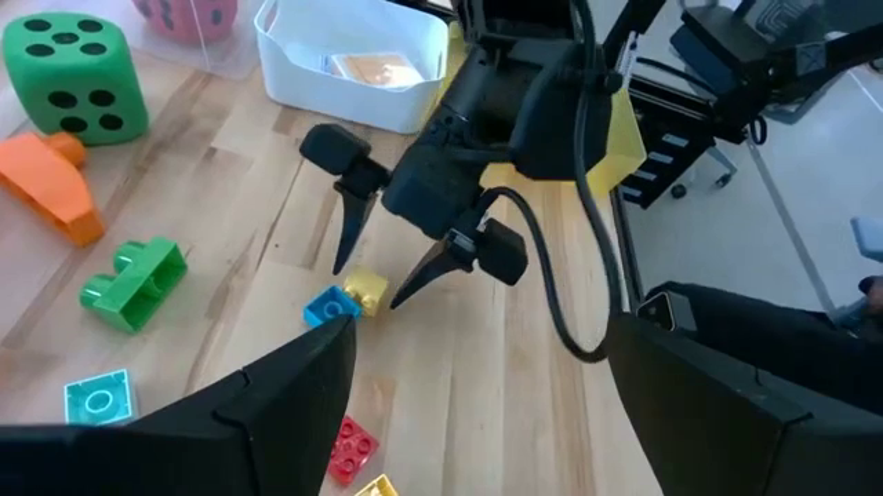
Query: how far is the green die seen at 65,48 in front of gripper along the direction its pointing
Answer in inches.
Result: 11.1 in
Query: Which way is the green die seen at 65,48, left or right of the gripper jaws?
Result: Left
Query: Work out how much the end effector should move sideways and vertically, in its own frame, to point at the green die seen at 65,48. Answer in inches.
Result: Left by 12.1 in, then up by 3.4 in
